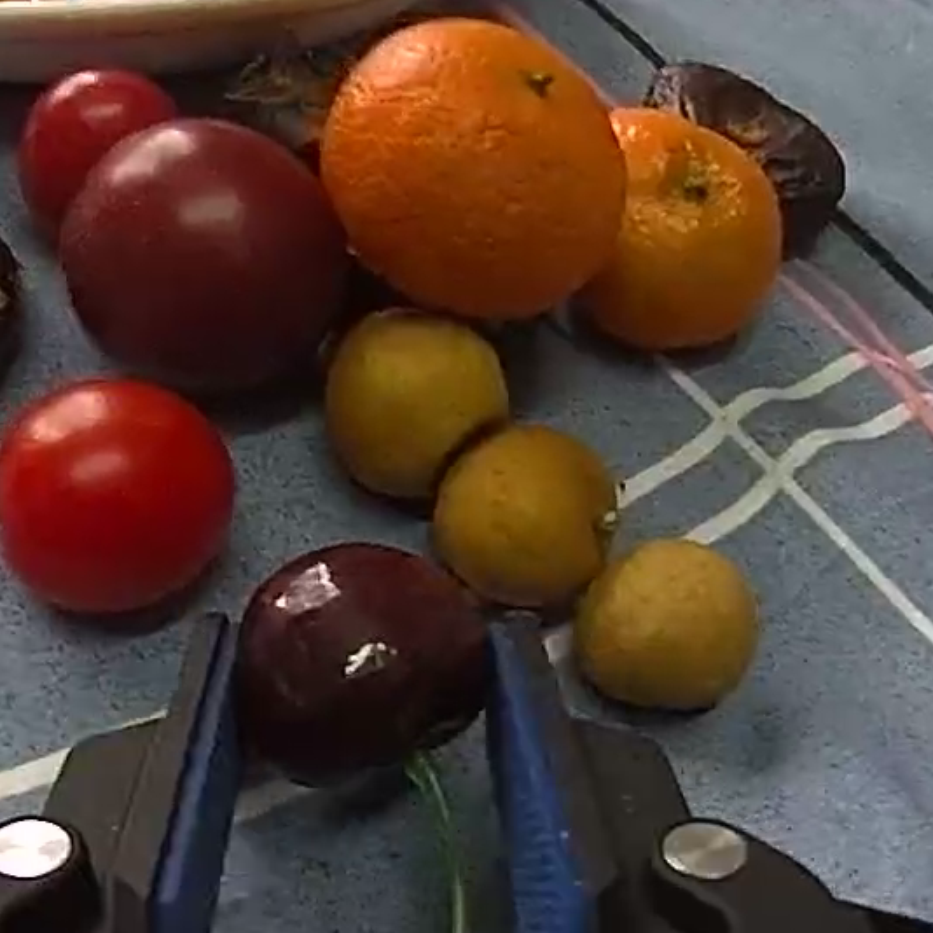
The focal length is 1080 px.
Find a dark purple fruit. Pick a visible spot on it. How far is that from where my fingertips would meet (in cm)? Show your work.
Where the fingertips would meet: pixel (359, 664), depth ≈ 13.1 cm
Dark purple fruit: pixel (359, 652), depth ≈ 10.8 cm
Ahead = object depth − fingertip depth = 10.8 − 13.1 = -2.3 cm
Right of the fingertips ≈ 0.0 cm
Down from the fingertips ≈ -0.7 cm
Distance = √(ahead² + right² + down²) = √((-2.3)² + 0.0² + (-0.7)²) = 2.4 cm
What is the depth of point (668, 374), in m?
0.179
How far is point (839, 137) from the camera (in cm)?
23.7
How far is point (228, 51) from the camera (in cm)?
20.2
